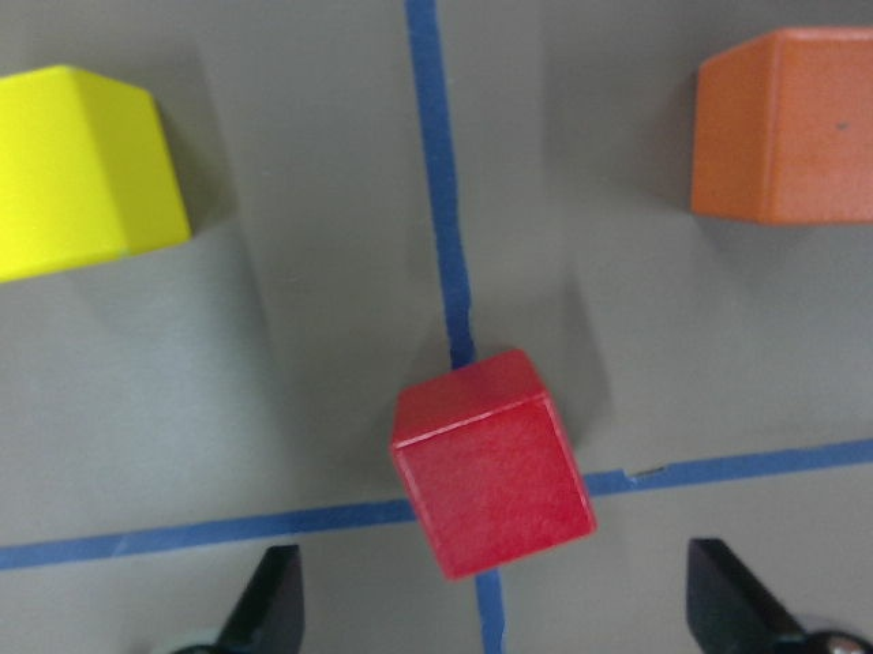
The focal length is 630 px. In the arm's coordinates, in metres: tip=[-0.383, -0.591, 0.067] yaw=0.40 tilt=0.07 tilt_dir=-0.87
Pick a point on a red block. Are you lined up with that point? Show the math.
Red block: pixel (480, 448)
Spot straight below the gripper: (479, 500)
Gap right in the picture ≈ 0.001 m
Gap up in the picture ≈ 0.017 m
Picture right, in the arm's axes = (cos(yaw), sin(yaw)) = (cos(0.40), sin(0.40)) = (0.921, 0.389)
Picture up, in the arm's axes = (-sin(yaw), cos(yaw)) = (-0.389, 0.921)
Move = gap right * picture right + gap up * picture up = 0.001 * (0.921, 0.389) + 0.017 * (-0.389, 0.921) = (-0.006, 0.016) m
Goal = tip + move = (-0.383, -0.591) + (-0.006, 0.016) = (-0.389, -0.575) m
Distance to move = sqrt((-0.006)^2 + 0.016^2) = 0.017 m
Lined up (within 0.02 m)? 0.017 < 0.02, so yes
